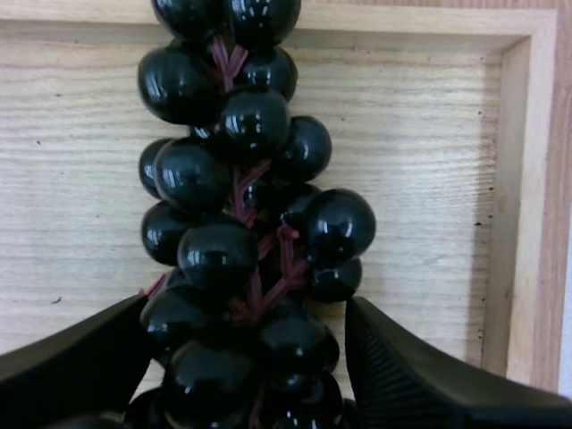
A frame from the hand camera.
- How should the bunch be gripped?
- Close the fingers gently around the bunch so that nothing gets squashed or pulled off the stem.
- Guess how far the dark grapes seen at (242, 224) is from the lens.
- Approx. 9.3 centimetres.
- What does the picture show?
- A bunch of shiny black grapes with reddish stems lies in a shallow wooden tray, between two dark gripper fingers.
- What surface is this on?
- A light wooden tray
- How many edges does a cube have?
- Twelve edges
